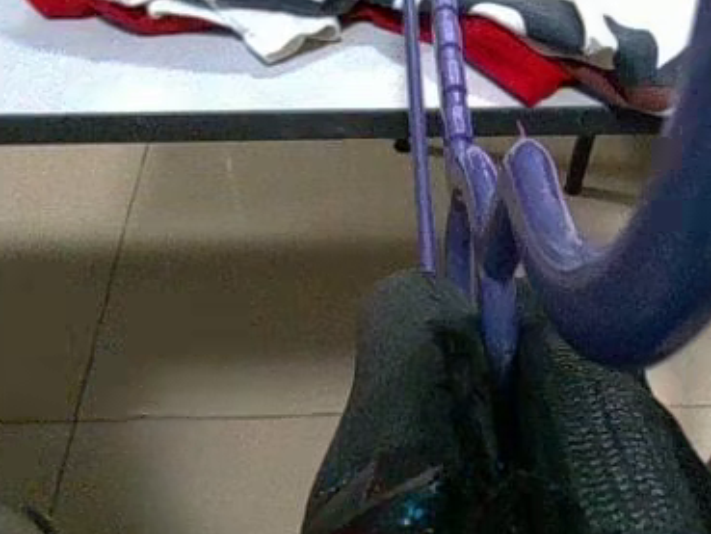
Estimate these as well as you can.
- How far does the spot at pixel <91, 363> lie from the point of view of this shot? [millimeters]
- It's about 1101 millimeters away.
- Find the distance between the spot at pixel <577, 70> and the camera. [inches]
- The camera is 12.9 inches from the spot at pixel <577, 70>.
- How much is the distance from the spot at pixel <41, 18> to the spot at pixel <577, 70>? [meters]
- Roughly 0.243 meters in a straight line.
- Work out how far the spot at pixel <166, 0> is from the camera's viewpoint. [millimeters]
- I'd estimate 351 millimeters.
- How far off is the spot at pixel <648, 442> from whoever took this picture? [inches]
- Maybe 2.4 inches.
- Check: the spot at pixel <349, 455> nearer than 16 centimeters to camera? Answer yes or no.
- yes
